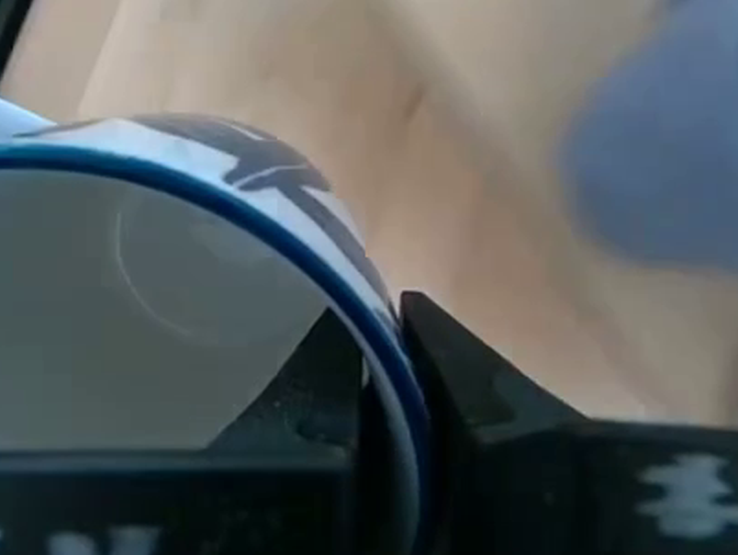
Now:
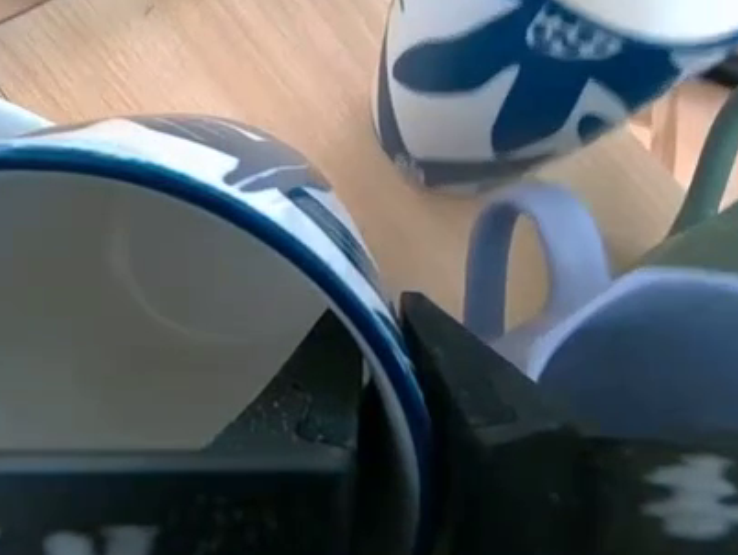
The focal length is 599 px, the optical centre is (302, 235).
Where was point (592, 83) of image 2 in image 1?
out of view
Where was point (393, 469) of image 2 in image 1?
on the gripper
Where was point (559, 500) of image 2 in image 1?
on the gripper
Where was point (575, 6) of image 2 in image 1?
out of view
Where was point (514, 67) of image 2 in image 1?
out of view
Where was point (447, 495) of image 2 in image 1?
on the gripper
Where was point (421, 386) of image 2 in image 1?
on the gripper
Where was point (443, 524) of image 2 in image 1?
on the gripper
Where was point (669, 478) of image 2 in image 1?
on the gripper
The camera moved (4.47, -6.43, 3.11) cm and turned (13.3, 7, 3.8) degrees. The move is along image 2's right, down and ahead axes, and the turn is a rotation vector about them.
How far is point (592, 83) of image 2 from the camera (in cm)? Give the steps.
Same point in image 1: out of view, so can't triangulate
Estimated depth ≈ 13.5 cm
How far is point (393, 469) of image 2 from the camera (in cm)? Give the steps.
Same point in image 1: it moves with the camera, so can't triangulate
Estimated depth ≈ 7.4 cm
